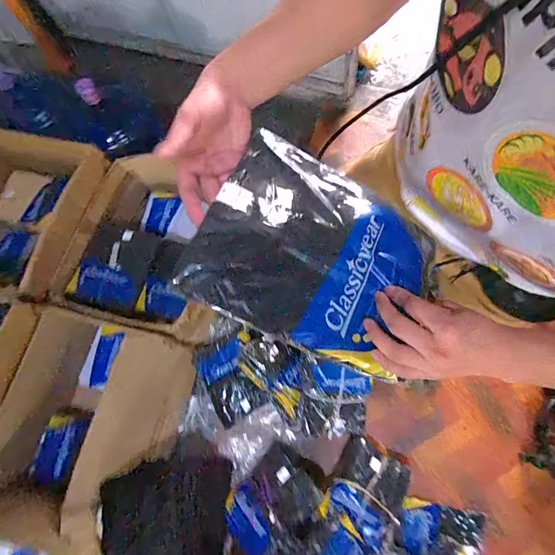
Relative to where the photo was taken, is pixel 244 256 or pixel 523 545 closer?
pixel 244 256

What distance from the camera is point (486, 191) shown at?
0.950ft

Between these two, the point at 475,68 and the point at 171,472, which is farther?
the point at 171,472

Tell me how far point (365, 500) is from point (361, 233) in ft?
3.44

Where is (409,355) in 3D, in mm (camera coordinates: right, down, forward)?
(128, 74, 326)

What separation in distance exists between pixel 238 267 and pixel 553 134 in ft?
0.94

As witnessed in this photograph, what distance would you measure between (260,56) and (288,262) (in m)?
0.22

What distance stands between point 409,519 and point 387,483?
0.390 feet

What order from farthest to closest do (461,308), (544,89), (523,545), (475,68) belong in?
(523,545) > (461,308) > (475,68) > (544,89)

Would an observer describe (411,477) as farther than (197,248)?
Yes

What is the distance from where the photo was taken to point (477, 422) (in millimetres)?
1254

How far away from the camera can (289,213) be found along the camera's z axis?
38.2cm

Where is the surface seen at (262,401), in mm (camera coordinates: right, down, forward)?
(-46, 434, 1261)

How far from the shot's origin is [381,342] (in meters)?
0.34

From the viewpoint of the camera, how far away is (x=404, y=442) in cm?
121.7

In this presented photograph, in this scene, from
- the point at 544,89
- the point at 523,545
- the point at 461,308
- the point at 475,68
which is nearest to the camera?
the point at 544,89

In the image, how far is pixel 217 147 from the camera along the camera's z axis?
388 millimetres

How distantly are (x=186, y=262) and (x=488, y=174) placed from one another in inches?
11.46

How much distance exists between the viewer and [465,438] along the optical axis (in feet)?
4.12

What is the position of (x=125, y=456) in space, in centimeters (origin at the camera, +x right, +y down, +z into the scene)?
(-48.8, 58.1, 121.9)

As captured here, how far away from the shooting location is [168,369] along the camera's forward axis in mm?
1355

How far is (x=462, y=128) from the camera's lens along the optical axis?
0.26m

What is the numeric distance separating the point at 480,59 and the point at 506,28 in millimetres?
28
